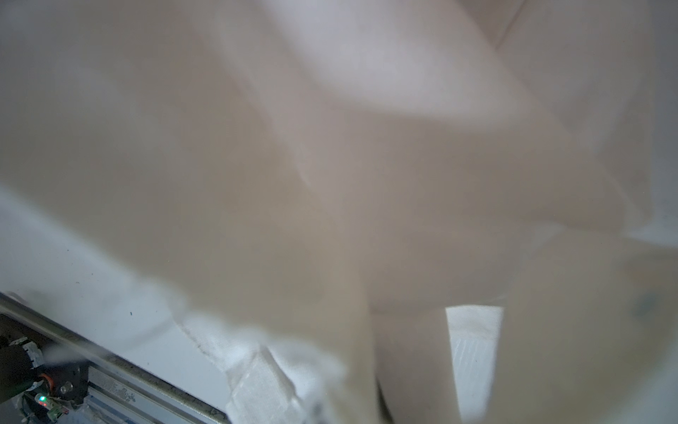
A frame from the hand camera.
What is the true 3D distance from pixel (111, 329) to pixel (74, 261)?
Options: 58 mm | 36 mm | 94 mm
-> 94 mm
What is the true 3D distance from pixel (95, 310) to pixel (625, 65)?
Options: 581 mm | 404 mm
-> 581 mm
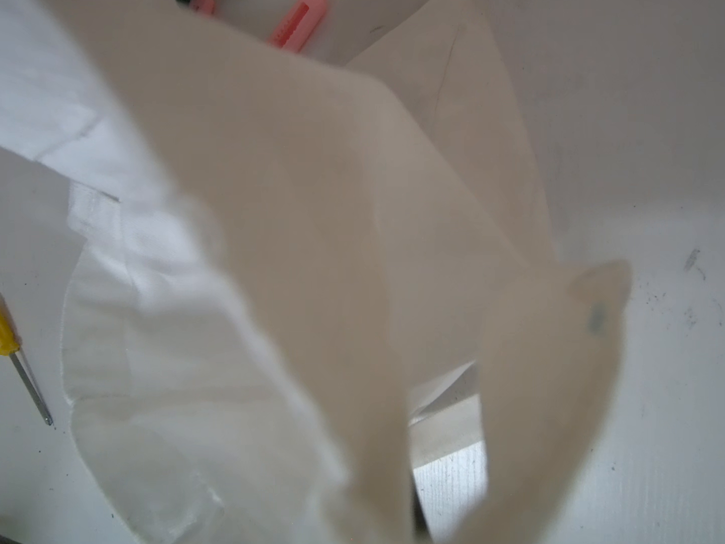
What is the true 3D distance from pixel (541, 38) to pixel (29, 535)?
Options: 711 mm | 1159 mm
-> 711 mm
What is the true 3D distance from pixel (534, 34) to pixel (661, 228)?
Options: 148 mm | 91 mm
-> 148 mm
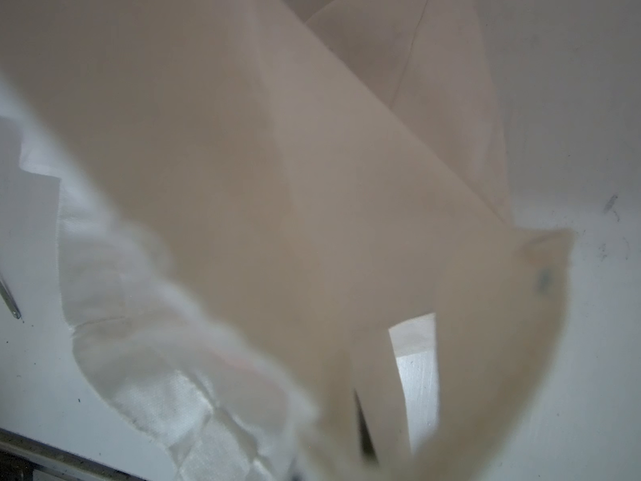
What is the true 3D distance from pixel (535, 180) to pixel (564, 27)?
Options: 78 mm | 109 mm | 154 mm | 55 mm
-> 109 mm
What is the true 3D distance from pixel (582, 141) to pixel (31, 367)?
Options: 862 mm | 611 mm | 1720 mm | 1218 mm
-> 611 mm
